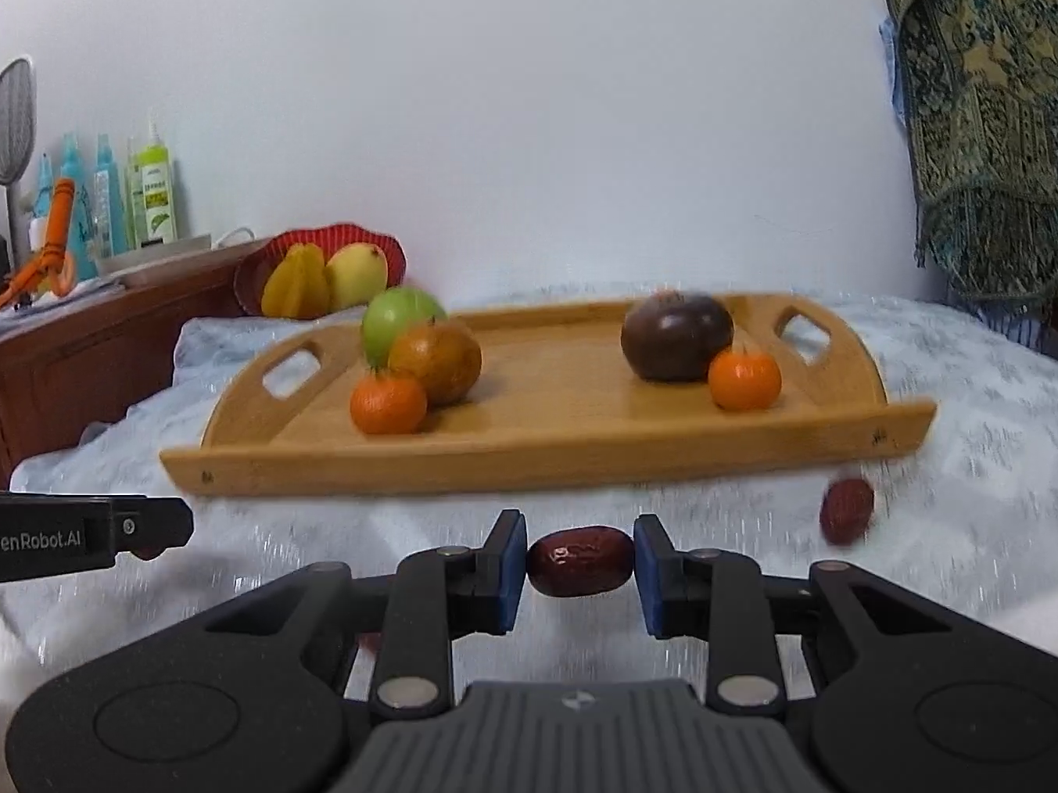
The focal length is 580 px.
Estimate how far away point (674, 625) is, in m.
0.097
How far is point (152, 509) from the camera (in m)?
0.145
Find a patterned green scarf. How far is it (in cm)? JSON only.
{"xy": [1045, 173], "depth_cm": 56.8}
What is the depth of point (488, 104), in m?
0.720
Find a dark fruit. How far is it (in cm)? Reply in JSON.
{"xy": [576, 561], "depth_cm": 12.8}
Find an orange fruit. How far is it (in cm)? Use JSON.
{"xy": [389, 403], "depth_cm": 27.7}
